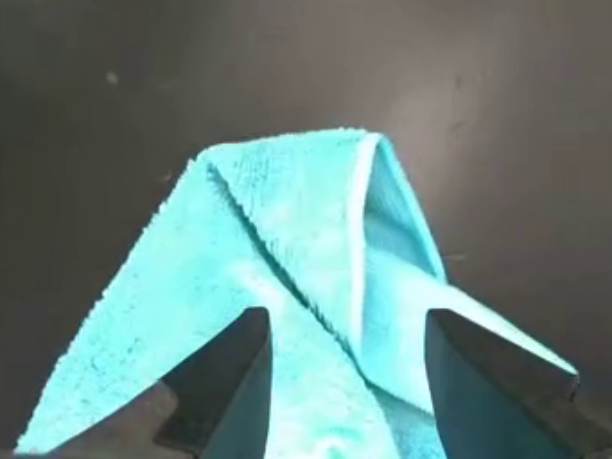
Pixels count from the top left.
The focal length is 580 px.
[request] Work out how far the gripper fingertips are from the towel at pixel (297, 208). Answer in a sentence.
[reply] Measured at the fingertips, my distance to the towel at pixel (297, 208) is 0.105 metres.
